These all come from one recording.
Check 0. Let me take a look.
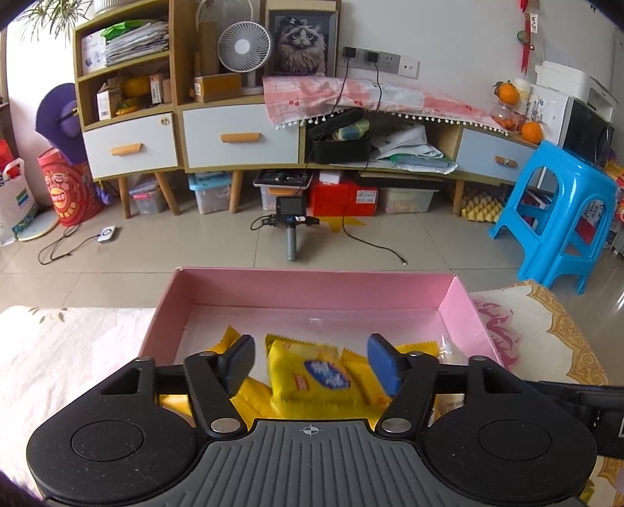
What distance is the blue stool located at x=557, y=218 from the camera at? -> 65.5 centimeters
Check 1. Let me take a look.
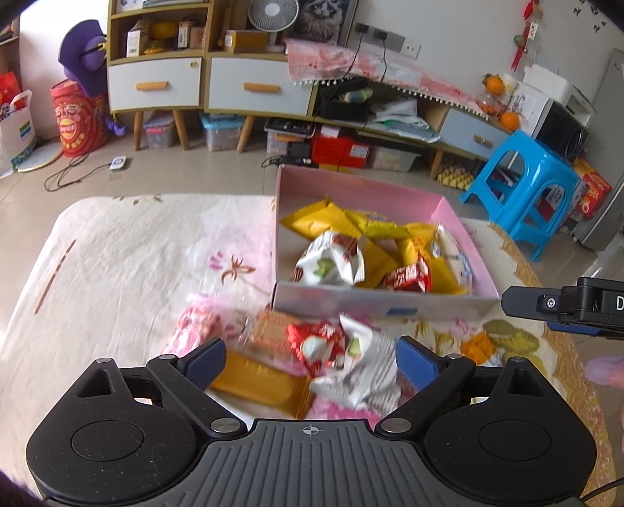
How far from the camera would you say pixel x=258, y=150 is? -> 110.8 centimeters
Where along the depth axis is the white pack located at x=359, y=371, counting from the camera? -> 20.7 centimeters
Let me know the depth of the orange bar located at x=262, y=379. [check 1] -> 21.8 centimeters
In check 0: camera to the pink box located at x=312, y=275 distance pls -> 24.1 centimeters
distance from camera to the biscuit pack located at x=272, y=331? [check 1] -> 23.8 centimeters
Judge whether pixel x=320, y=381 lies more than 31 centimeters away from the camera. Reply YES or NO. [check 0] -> NO
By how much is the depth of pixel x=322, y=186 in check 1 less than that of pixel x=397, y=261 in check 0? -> 47.7 centimeters
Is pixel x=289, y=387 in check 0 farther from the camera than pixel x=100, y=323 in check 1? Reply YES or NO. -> NO
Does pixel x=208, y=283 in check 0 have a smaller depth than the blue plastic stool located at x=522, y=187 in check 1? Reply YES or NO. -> YES
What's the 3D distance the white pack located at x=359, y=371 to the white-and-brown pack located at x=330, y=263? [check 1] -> 9.3 centimeters
